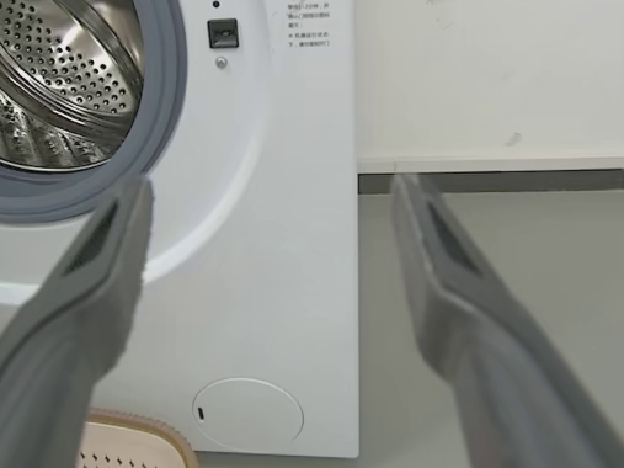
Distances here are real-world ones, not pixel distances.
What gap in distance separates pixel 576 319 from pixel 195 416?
21.33 inches

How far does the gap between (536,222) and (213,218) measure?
0.725 m

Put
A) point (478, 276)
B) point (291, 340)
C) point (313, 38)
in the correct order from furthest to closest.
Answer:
point (291, 340) > point (313, 38) > point (478, 276)

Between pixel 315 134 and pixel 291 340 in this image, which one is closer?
pixel 315 134

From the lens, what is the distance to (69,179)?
55.0cm

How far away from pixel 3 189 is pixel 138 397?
254mm

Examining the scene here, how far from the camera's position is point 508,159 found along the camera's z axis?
3.657ft

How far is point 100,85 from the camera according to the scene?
843mm

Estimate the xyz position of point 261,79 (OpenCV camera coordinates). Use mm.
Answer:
(-39, -118, 448)

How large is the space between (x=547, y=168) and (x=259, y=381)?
28.87 inches

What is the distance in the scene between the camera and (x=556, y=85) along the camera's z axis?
104.0 cm

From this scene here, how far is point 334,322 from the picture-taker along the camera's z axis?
56.7 cm

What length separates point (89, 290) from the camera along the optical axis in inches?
3.29

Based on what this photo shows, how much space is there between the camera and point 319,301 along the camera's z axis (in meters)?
0.553

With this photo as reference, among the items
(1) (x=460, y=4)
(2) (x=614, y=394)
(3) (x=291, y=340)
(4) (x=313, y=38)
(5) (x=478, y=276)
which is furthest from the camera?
(1) (x=460, y=4)

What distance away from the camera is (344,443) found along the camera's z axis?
26.18 inches

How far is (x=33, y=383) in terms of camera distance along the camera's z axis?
7.2 cm

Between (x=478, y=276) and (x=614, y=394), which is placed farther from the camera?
(x=614, y=394)

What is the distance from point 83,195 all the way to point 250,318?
0.188 meters

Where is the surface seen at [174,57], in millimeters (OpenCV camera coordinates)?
(-107, -136, 446)

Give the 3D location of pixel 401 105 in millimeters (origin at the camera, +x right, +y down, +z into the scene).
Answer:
(156, -230, 1068)

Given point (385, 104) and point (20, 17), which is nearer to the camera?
point (20, 17)

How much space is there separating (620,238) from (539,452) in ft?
3.504
